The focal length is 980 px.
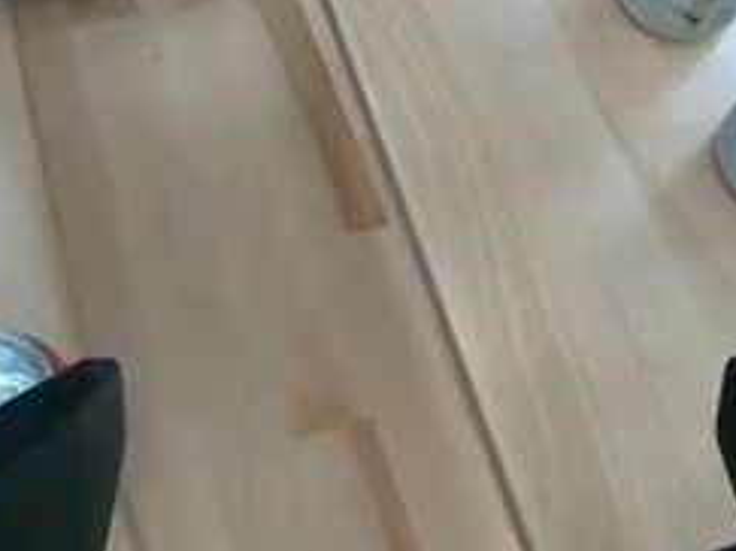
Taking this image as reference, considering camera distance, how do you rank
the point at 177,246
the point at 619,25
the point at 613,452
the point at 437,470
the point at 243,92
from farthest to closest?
the point at 243,92 → the point at 177,246 → the point at 437,470 → the point at 619,25 → the point at 613,452

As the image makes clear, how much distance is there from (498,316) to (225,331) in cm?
18.1

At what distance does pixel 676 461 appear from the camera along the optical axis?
0.33 meters

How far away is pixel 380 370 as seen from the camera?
1.590ft

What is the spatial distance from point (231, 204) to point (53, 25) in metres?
0.15

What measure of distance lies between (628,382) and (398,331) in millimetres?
174

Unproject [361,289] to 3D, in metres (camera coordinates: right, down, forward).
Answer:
(-0.003, 0.006, 0.502)

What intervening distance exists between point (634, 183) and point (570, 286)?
54mm

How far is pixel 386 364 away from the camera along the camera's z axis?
48.7cm

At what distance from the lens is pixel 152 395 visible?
46.4 cm

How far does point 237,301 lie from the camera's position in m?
0.49

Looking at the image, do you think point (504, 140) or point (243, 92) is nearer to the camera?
point (504, 140)

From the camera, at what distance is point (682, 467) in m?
0.33

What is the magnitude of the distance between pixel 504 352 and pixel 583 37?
0.15m

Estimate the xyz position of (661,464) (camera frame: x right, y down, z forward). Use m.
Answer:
(0.096, 0.062, 0.326)

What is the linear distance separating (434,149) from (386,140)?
0.73 inches

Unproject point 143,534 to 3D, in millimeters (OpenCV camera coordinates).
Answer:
(-99, 114, 437)

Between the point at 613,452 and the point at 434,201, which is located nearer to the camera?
the point at 613,452

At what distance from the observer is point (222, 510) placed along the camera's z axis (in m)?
0.45

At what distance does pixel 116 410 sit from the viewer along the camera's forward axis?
0.349 ft

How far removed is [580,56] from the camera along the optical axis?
1.311 feet

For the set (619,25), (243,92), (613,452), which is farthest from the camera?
(243,92)
